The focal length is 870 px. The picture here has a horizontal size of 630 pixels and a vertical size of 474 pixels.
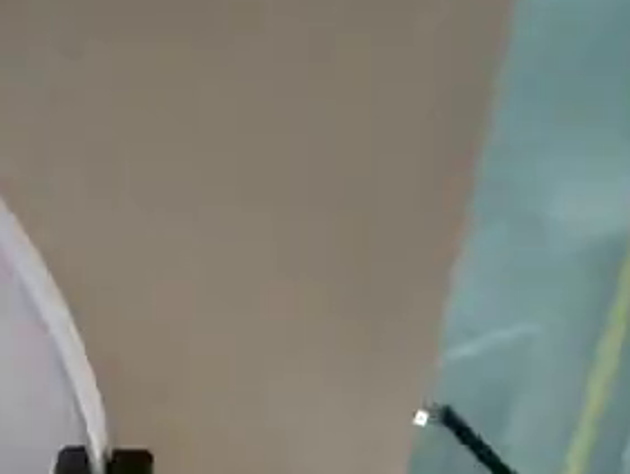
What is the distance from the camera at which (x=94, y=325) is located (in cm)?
60.9

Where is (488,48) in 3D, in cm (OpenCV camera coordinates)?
(15.3, -17.1, 80.9)

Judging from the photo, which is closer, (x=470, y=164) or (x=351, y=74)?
(x=351, y=74)

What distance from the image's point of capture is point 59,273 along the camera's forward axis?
571 mm

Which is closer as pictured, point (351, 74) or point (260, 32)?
point (260, 32)

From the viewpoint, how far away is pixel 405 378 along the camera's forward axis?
3.032 ft

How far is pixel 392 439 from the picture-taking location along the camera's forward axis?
3.115 feet

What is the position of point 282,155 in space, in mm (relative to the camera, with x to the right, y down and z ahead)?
(-27, -64, 679)

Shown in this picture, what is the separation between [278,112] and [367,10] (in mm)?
111

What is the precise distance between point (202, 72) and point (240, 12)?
50 mm

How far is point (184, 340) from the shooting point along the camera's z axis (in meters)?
0.678

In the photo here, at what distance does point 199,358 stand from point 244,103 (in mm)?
210

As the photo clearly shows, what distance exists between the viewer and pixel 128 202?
0.591 m

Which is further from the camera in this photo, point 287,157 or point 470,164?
point 470,164

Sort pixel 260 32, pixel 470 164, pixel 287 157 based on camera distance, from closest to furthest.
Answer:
pixel 260 32 → pixel 287 157 → pixel 470 164

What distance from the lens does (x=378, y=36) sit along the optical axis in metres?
0.706

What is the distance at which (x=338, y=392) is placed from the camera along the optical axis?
2.788 ft

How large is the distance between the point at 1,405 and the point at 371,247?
647 mm

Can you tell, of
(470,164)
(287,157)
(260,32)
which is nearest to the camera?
(260,32)

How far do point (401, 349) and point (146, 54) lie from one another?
1.491ft

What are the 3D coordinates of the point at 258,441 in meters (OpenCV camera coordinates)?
(-0.053, 0.183, 0.791)

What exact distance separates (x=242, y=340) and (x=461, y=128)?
11.31 inches

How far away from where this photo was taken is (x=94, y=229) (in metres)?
0.578
